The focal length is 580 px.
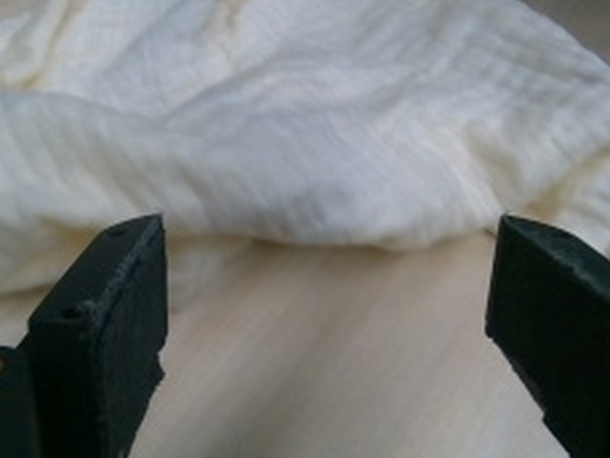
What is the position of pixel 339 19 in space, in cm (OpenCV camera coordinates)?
(1.5, -8.9, 24.6)

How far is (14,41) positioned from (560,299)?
20.6cm

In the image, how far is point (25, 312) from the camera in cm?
15.6

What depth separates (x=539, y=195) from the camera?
193 millimetres

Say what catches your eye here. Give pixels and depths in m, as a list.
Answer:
- cloth (246,126): 0.166 m

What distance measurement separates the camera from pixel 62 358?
6.6cm

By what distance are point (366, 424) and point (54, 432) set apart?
0.106 meters

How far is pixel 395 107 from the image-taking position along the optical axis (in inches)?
7.34

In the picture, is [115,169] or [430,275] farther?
[430,275]

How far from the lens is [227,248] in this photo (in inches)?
7.01

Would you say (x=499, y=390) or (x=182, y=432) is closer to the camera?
(x=182, y=432)

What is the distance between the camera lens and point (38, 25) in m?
0.214

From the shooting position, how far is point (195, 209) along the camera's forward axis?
6.14 inches

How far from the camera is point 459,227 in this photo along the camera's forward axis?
185 millimetres

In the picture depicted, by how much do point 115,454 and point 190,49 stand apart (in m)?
0.180

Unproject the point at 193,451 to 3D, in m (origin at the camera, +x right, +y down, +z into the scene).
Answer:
(-0.029, 0.057, 0.147)

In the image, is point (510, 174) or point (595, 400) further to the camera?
point (510, 174)

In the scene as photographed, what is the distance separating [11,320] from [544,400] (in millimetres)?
134
